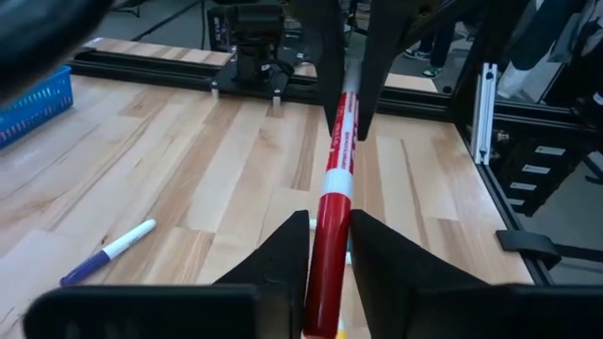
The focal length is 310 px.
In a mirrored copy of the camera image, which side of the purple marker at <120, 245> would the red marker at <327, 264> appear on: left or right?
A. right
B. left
B.
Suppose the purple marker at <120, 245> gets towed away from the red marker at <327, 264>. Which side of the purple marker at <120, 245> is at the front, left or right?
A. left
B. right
A.
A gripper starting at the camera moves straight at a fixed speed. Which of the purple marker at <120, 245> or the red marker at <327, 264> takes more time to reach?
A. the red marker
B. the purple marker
B.
